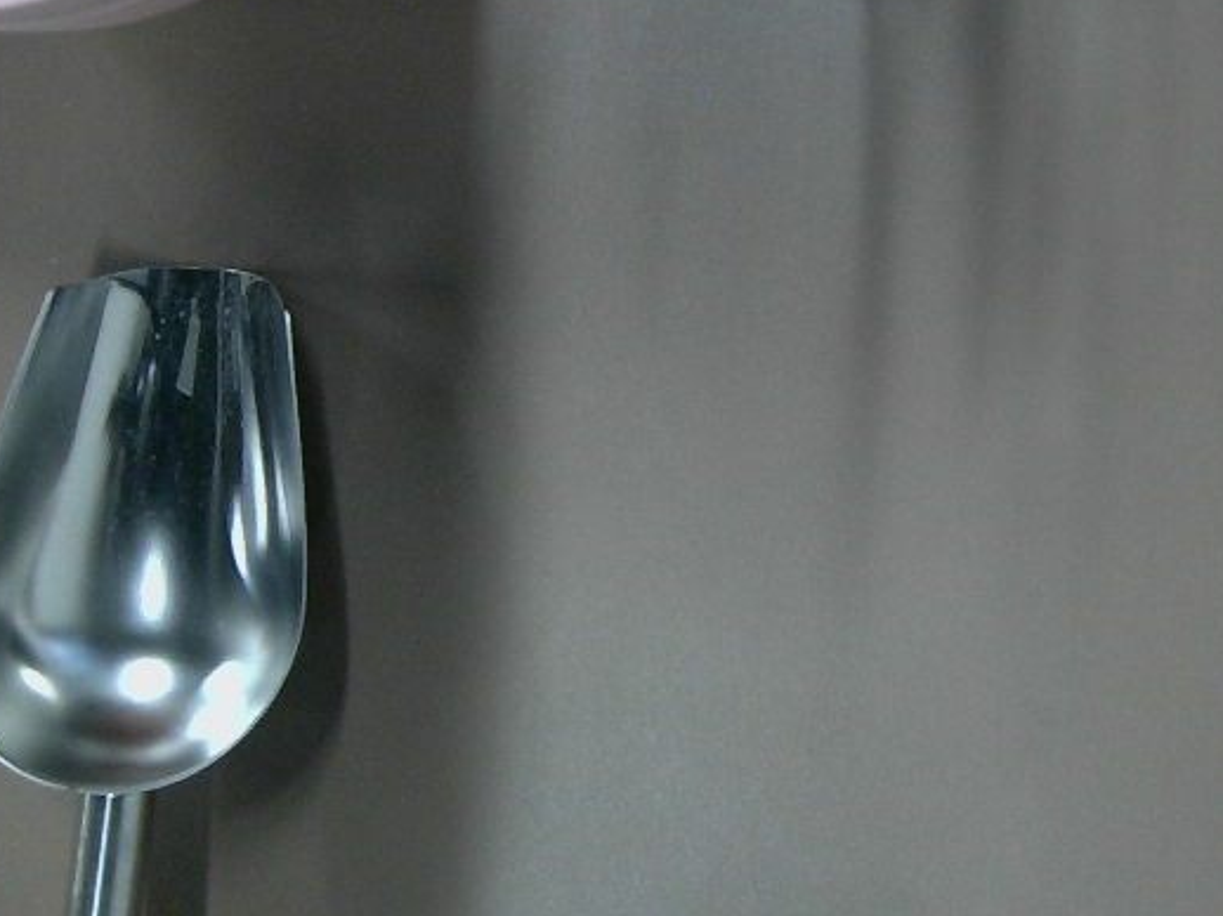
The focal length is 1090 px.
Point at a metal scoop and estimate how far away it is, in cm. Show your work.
Pixel: (147, 525)
Endpoints: (135, 270), (135, 912)
Apparent span = 912 − 270 = 642 px
True span ≈ 17.9 cm
Distance = focal length × true span ÷ apparent span = 1090 × 17.9 ÷ 642 = 30.4 cm
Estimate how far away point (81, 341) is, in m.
0.308
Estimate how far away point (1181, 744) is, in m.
0.341
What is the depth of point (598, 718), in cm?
33.8
